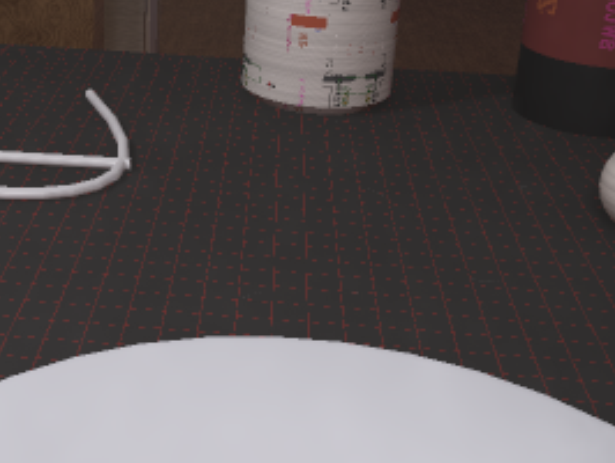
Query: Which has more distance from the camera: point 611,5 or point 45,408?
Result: point 611,5
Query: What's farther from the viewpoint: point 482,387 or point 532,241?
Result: point 532,241
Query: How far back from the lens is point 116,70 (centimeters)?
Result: about 68.0 centimeters
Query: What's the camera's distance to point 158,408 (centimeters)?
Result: about 32.3 centimeters
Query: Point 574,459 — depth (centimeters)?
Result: about 31.6 centimeters
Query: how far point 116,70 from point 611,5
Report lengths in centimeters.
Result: about 29.4 centimeters
